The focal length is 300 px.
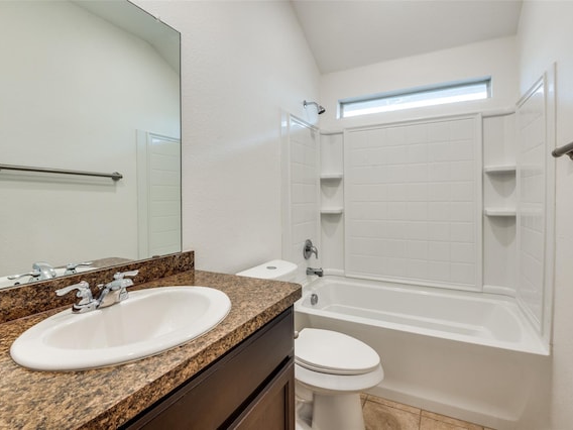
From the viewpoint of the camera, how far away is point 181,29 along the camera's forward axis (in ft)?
4.33

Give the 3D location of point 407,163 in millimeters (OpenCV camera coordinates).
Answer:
(1035, -446, 2528)

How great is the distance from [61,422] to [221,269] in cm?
115

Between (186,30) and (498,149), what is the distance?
2.30 m

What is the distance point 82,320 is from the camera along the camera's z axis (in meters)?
0.75

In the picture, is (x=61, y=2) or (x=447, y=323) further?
(x=447, y=323)

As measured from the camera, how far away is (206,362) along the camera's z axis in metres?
0.59

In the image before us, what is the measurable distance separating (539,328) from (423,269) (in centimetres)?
94

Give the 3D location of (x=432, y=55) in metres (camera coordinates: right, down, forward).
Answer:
(1.21, -1.32, 2.43)

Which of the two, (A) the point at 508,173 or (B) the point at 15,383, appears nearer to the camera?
(B) the point at 15,383

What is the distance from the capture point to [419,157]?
248cm

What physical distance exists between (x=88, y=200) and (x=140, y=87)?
481mm

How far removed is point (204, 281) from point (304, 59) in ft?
7.01

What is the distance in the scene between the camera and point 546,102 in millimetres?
1515

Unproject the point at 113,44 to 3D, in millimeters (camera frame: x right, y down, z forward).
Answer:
(-604, -594, 1041)

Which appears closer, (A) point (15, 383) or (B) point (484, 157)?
(A) point (15, 383)

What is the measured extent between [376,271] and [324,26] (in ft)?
6.92

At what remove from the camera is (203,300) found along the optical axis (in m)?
0.89

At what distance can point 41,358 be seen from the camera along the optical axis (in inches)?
20.8

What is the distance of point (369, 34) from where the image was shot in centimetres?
238

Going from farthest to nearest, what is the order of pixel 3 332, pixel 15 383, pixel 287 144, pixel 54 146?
pixel 287 144 → pixel 54 146 → pixel 3 332 → pixel 15 383

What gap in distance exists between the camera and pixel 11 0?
0.80 m

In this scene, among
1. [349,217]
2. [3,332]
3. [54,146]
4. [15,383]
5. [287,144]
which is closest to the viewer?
[15,383]
